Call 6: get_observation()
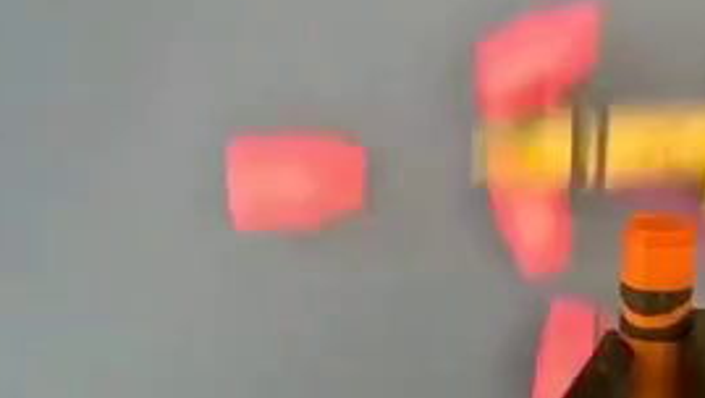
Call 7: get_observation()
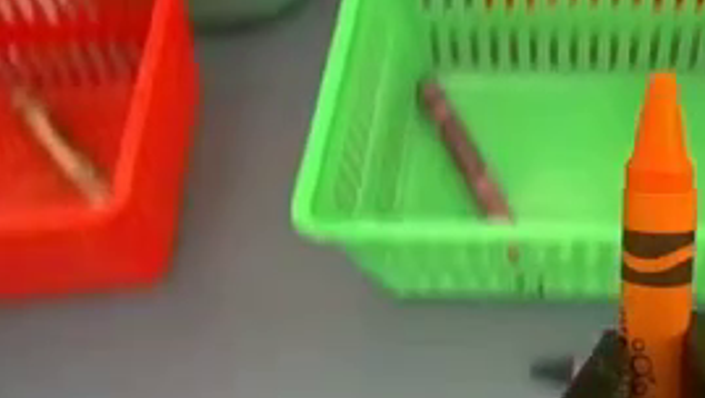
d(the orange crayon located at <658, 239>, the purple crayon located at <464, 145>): 192 mm.
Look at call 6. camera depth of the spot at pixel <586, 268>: 163 mm.
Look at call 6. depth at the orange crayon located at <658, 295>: 92 mm.
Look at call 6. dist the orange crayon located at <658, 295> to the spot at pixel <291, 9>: 102 mm.
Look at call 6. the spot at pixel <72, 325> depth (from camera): 177 mm.
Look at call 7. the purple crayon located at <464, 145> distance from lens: 280 mm.
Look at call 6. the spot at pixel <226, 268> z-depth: 173 mm.
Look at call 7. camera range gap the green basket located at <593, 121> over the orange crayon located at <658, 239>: 194 mm.
